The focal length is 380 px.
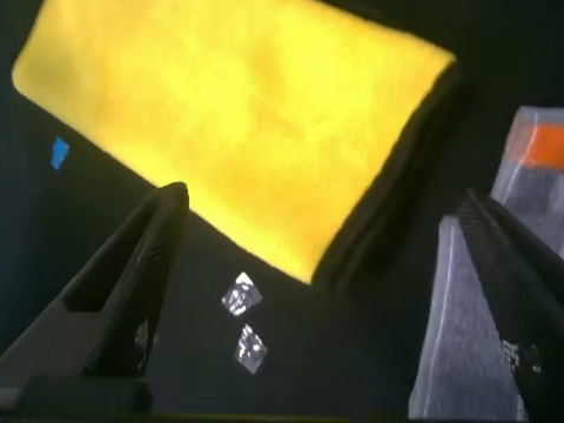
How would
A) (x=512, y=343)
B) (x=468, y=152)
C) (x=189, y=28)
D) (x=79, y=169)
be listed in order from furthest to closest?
(x=79, y=169) → (x=189, y=28) → (x=468, y=152) → (x=512, y=343)

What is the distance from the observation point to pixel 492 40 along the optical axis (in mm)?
176

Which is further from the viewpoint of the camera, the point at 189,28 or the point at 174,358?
the point at 174,358

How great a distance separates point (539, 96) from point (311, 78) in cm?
10.8

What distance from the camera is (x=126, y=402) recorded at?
62 mm

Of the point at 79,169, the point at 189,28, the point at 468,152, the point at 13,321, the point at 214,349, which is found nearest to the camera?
the point at 468,152

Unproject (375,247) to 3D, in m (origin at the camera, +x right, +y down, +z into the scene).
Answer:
(0.051, 0.020, 0.208)

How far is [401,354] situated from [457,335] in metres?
0.047

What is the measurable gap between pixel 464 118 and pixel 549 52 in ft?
0.141

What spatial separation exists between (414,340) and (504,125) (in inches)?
4.62

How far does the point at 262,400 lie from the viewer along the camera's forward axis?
0.248 meters

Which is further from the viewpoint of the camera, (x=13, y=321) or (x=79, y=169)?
(x=13, y=321)

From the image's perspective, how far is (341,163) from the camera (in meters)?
0.200

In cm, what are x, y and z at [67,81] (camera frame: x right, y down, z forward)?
(-15.9, -9.6, 28.5)

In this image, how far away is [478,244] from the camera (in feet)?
0.353

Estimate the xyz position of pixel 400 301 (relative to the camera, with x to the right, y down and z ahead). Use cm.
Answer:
(6.4, 4.8, 20.4)

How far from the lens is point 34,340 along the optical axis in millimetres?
72

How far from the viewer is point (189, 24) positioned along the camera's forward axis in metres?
0.233

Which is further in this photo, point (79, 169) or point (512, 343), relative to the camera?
point (79, 169)

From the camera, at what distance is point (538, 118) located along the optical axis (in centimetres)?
15.7

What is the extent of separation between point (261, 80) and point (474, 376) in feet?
0.600

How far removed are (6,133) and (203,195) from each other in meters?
0.242

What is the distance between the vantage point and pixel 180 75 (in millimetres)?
241
